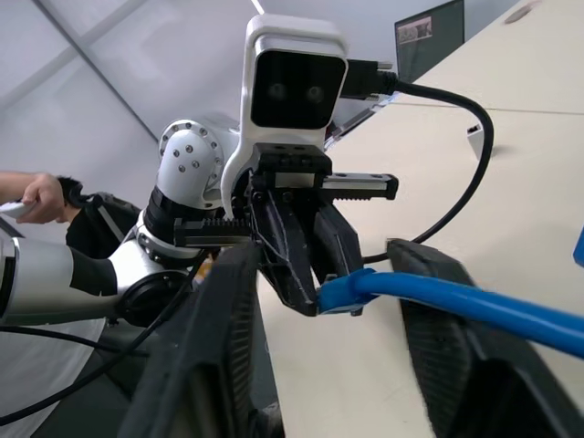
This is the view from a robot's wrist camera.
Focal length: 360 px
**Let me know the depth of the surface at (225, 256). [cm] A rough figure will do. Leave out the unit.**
8

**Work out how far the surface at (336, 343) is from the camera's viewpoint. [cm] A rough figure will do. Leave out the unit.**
31

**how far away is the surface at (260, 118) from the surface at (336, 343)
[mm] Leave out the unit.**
213

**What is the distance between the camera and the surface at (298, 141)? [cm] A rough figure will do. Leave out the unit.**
18

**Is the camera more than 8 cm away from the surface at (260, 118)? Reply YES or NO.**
YES

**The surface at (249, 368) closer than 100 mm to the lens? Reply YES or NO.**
YES

